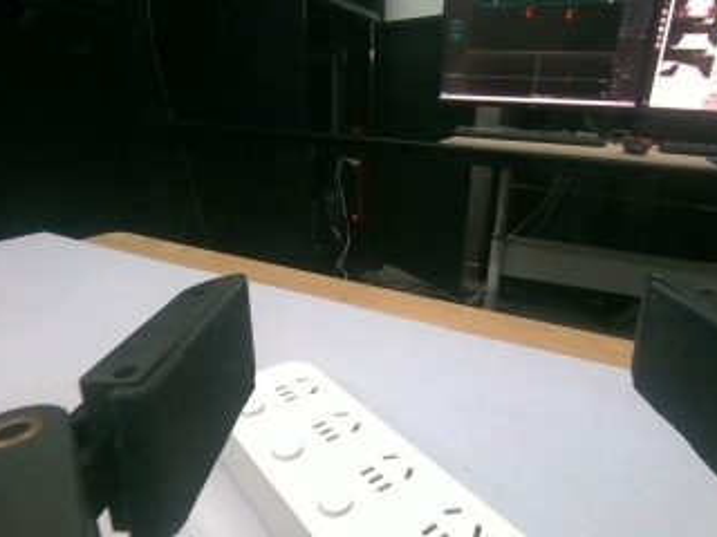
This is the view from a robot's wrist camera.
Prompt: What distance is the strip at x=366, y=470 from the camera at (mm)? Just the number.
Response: 229

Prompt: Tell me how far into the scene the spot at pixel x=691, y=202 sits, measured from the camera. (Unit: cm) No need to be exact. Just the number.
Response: 172

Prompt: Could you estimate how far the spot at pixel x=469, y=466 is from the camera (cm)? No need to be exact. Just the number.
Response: 28

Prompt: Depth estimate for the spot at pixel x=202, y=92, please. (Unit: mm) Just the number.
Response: 1547

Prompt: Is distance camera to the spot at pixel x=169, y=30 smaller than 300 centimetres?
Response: yes

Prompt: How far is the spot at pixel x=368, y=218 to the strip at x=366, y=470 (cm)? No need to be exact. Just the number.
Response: 221

